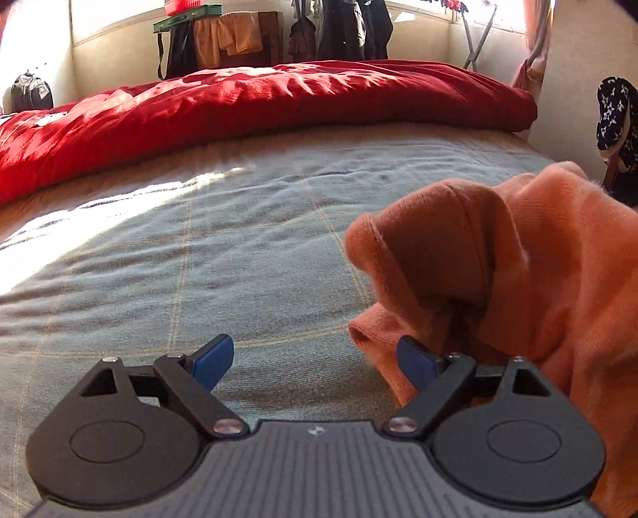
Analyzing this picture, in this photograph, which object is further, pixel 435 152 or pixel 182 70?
pixel 182 70

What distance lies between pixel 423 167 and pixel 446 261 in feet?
1.157

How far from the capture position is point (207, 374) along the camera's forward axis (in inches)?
4.62

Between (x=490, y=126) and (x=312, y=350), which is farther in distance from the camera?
(x=490, y=126)

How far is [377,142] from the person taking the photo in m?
0.510

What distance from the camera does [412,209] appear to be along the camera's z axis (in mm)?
139

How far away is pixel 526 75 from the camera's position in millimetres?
1273

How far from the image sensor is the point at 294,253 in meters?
0.288

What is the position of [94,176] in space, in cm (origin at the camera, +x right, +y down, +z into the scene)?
(-44.4, -18.7, 45.3)

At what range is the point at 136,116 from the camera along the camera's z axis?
0.447m

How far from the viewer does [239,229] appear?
0.320 metres

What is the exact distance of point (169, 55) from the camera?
1.164 metres

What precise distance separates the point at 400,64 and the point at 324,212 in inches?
30.73

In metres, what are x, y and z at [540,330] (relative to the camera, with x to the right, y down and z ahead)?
(0.144, 0.039, 0.148)

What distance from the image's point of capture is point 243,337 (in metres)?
0.218

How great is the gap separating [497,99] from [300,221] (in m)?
0.760

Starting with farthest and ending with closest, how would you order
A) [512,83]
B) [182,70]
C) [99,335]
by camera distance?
[512,83] → [182,70] → [99,335]

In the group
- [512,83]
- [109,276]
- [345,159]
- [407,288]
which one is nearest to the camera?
[407,288]

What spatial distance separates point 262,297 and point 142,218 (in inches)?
8.83

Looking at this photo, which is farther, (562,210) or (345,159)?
(345,159)

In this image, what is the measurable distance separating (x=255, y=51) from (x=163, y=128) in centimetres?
122.7

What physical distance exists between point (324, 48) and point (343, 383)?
5.046 feet

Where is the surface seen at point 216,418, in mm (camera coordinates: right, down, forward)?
(-24, 36, 63)
